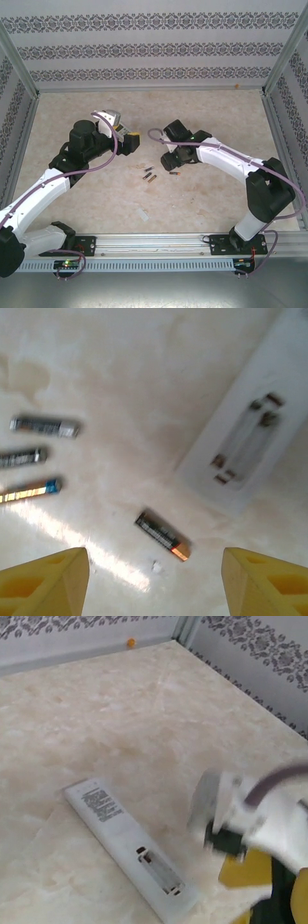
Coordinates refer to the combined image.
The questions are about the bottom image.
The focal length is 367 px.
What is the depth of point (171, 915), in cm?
35.0
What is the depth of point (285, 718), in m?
0.75
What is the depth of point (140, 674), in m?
0.68
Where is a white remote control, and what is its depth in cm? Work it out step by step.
Position in the image: (127, 845)
Opposite edges: (83, 781), (185, 912)
Apparent size = sqrt((185 - 83)**2 + (912 - 781)**2) = 166 px
Physical size ~ 18.5 cm
Distance from the camera = focal length * physical size / apparent size = 367 * 18.5 / 166 = 40.9 cm
